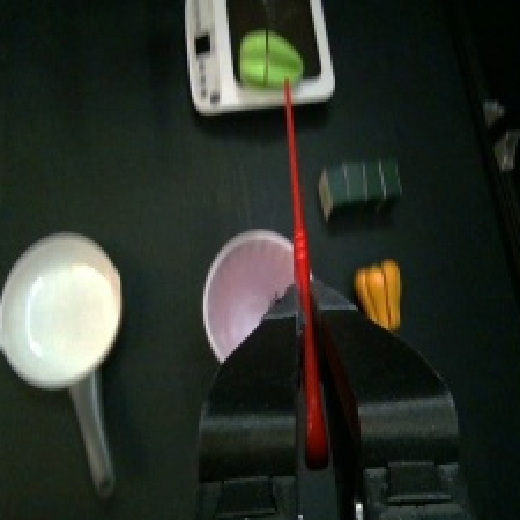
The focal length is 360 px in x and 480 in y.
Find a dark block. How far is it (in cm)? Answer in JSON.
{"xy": [364, 188], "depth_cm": 41.8}
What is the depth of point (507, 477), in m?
0.425
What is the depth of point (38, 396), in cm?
35.5
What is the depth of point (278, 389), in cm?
8.0
